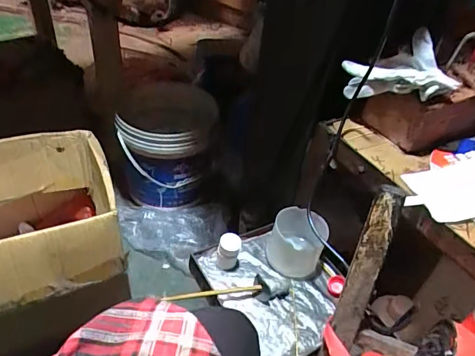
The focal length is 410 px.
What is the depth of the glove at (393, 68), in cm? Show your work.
Edges: (343, 95), (434, 56)
Real size ≈ 14.7 cm
Size in the image = √((434 - 343)² + (95 - 56)²) = 99 px
Depth = focal length × real size / size in the image = 410 × 14.7 / 99 = 60.9 cm
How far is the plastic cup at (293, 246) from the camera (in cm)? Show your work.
Edges: (312, 211), (286, 277)
Real size ≈ 11.6 cm
Size in the image = √((312 - 286)² + (277 - 211)²) = 71 px
Depth = focal length × real size / size in the image = 410 × 11.6 / 71 = 67.0 cm
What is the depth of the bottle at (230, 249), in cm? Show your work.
Edges: (233, 232), (223, 270)
Real size ≈ 6.3 cm
Size in the image = √((233 - 223)² + (270 - 232)²) = 39 px
Depth = focal length × real size / size in the image = 410 × 6.3 / 39 = 66.2 cm
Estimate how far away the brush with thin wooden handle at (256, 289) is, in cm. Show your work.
Edges: (167, 296), (282, 297)
Real size ≈ 17.4 cm
Size in the image = √((282 - 167)² + (297 - 296)²) = 115 px
Depth = focal length × real size / size in the image = 410 × 17.4 / 115 = 62.0 cm
